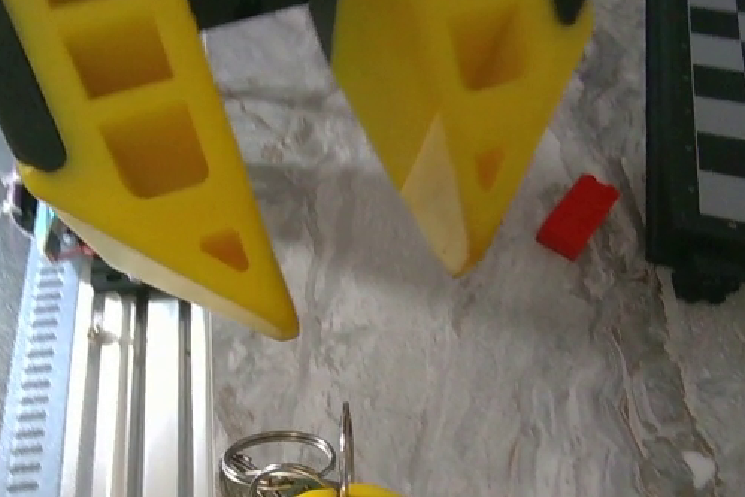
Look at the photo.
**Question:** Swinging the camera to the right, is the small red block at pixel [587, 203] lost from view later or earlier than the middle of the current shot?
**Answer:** later

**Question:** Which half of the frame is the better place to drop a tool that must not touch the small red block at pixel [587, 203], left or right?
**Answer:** left

